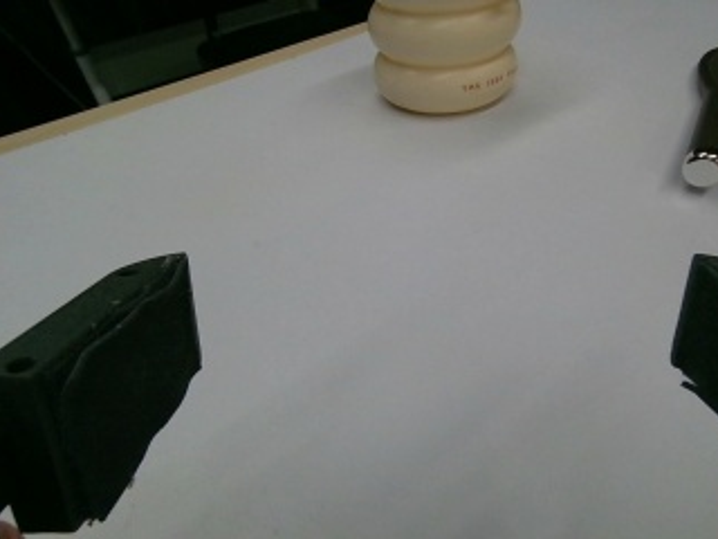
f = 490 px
Find the distance between the cup at <445, 57> and the camera. Tell me briefly. Estimated at 30.2 centimeters.
Find the distance between the surface at <631, 57> and the camera. Tell me briefly. Estimated at 37.3 centimeters.
Find the distance between the surface at <182, 86> and the camera. Tell me briefly. Estimated at 43.3 centimeters.
Find the distance between the surface at <505, 281> and the camera. Tell me briefly. Estimated at 20.9 centimeters.
Find the distance between the surface at <171, 218> and the camera. Tell me briefly. Estimated at 27.8 centimeters.
Find the distance between the surface at <562, 50> and the camera. Tell me briefly. Estimated at 39.9 centimeters.
